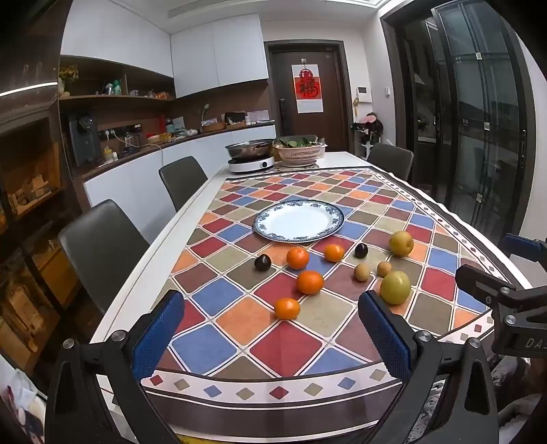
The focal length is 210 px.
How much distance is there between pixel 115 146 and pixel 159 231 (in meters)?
0.829

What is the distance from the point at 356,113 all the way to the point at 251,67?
1.341 meters

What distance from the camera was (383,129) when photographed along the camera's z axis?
1.946 meters

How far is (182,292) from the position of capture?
34.1 cm

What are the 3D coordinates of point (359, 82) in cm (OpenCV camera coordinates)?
(106.7, -181.8, 191.0)

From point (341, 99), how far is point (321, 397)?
2.858 metres

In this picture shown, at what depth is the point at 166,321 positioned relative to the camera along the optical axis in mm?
85

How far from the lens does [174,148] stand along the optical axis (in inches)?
61.87

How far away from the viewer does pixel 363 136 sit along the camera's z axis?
212.4 cm

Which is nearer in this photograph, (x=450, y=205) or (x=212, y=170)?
(x=450, y=205)

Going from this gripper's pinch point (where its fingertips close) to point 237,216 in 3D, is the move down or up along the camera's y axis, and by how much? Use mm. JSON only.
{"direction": "up", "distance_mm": 81}

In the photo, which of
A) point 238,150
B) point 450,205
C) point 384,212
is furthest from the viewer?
point 450,205

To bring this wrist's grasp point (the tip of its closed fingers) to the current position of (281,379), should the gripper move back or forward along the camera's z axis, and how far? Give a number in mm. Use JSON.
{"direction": "forward", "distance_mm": 64}

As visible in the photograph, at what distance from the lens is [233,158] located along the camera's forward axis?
40.90 inches

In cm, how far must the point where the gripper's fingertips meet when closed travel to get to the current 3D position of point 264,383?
14.9

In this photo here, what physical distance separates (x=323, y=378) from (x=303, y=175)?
0.807m

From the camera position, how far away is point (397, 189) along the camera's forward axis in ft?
2.107

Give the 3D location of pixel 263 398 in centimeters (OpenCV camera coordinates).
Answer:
(-0.9, 18.0, 17.6)

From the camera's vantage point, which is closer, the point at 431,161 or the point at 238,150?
the point at 238,150

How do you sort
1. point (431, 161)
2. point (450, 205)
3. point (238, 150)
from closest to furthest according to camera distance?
point (238, 150), point (450, 205), point (431, 161)

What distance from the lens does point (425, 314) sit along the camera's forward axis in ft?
0.740

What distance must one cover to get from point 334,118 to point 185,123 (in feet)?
6.069

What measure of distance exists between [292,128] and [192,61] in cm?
147.4

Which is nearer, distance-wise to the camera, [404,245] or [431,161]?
[404,245]

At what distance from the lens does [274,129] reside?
2.005m

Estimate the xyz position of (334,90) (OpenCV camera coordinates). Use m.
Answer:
(0.801, -1.796, 2.133)

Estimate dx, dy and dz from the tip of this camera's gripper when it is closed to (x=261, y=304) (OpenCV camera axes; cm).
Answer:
(-1.4, 7.4, 17.2)
